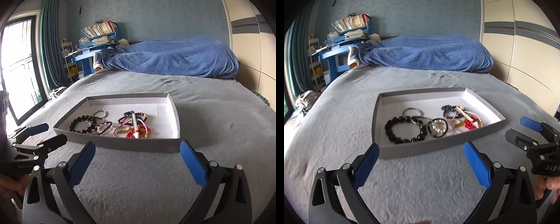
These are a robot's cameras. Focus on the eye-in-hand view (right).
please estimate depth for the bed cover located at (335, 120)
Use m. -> 0.216 m
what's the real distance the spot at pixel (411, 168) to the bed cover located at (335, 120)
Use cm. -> 23.4 cm
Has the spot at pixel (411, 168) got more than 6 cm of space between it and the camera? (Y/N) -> Y
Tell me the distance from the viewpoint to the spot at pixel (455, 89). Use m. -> 0.343 m
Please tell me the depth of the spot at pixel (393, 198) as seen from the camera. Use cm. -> 10.5 cm
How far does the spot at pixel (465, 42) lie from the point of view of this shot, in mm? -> 857 mm
